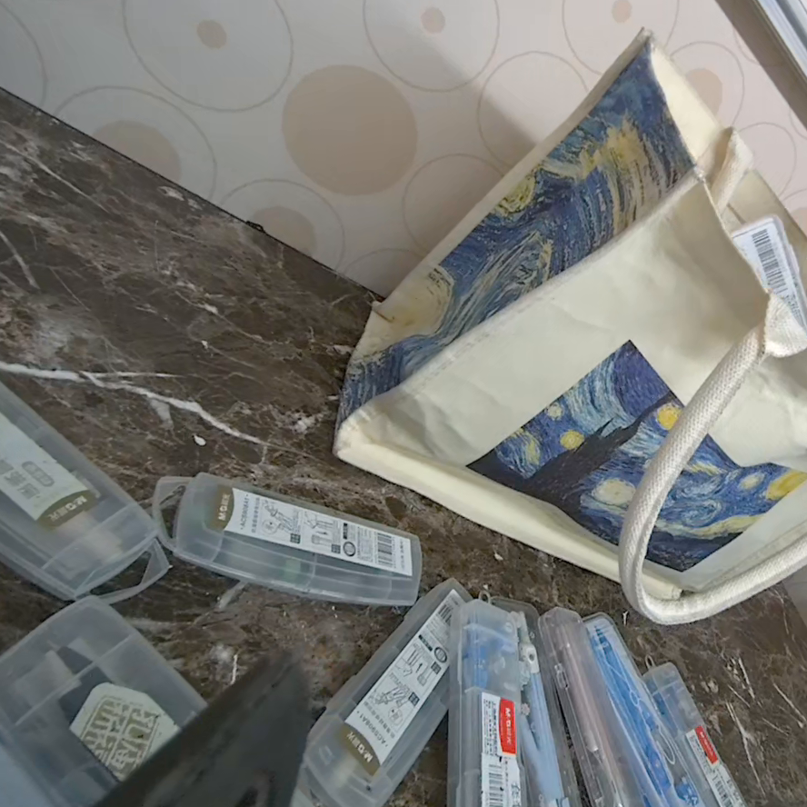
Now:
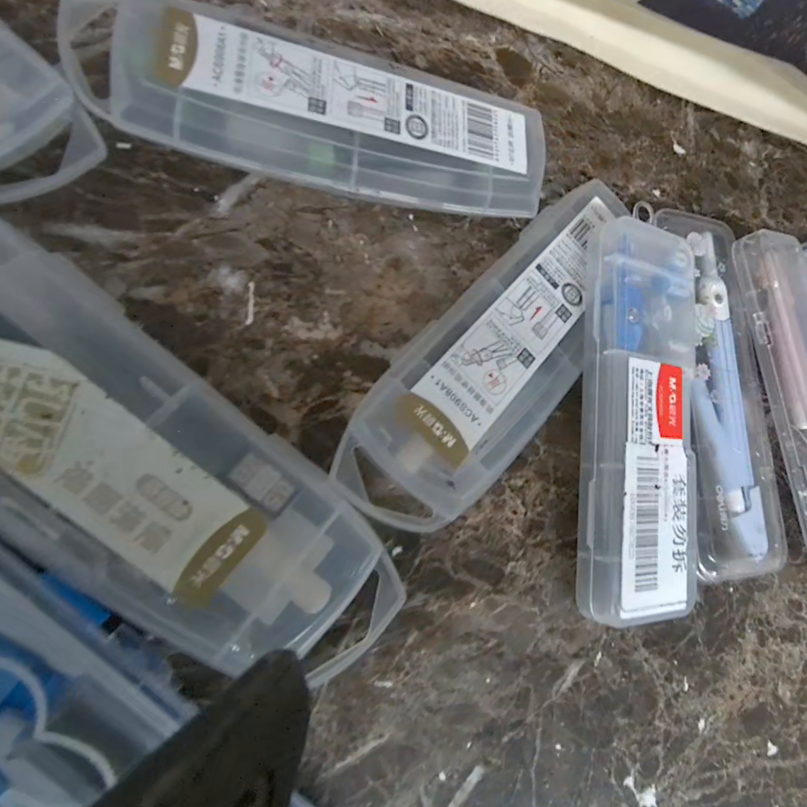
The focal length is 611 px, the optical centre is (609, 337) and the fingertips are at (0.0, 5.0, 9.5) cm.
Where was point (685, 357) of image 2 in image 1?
[515, 695]
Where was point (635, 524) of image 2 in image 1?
out of view
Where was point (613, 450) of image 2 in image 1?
[473, 760]
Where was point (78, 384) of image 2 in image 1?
[159, 716]
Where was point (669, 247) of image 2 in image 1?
[501, 619]
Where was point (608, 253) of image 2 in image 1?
[465, 624]
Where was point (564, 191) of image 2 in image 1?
[428, 587]
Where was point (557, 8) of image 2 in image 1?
[415, 469]
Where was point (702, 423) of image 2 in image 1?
[527, 748]
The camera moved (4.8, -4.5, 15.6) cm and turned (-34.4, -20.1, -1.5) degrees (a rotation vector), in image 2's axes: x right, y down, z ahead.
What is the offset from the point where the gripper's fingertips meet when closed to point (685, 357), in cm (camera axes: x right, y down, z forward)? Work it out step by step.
Same point in image 1: (515, 695)
Lens distortion: small, but non-square pixels can throw off triangulation
Estimated depth: about 22.0 cm
Right of the camera = (x - centre x) * depth / focal length = (685 - 609) * 22.0 / 611 = 2.7 cm
Down from the camera = (y - centre y) * depth / focal length = (357 - 337) * 22.0 / 611 = 0.7 cm
Offset = (right, down, depth) - fingertips = (2.7, 0.7, 22.0) - (0.0, 5.0, 9.5) = (2.7, -4.3, 12.5) cm
Would closing now pinch that exact spot? no
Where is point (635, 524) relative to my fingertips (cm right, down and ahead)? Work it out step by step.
Same point in image 1: out of view, so can't triangulate
Estimated depth: about 19.1 cm
Right of the camera: about 0.8 cm
Down from the camera: about 5.5 cm
Offset = (right, down, depth) - fingertips = (0.8, 5.5, 19.1) - (0.0, 5.0, 9.5) = (0.8, 0.5, 9.6) cm
Would closing now pinch that exact spot? no
